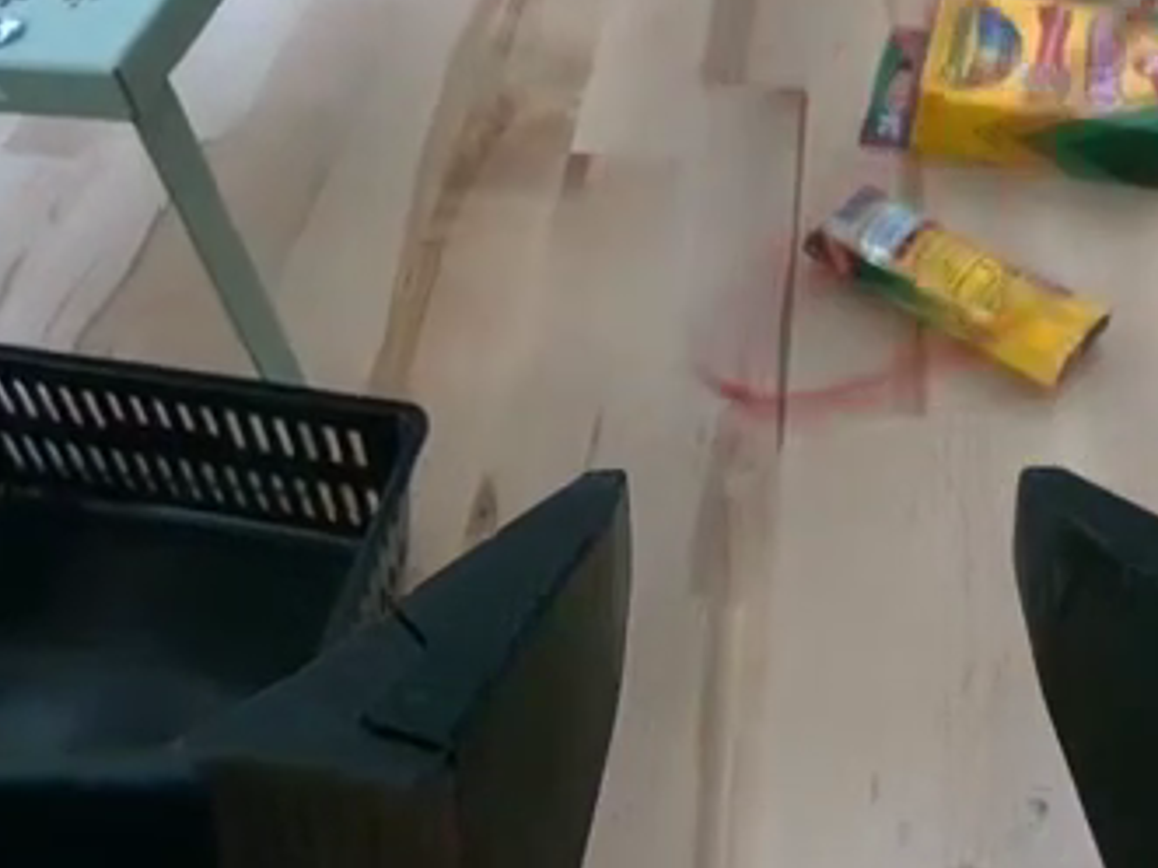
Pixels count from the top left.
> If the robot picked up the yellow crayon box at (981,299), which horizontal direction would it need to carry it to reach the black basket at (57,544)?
left
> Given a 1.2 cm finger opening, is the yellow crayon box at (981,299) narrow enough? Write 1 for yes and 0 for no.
0
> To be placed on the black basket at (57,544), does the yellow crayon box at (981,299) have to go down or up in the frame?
down
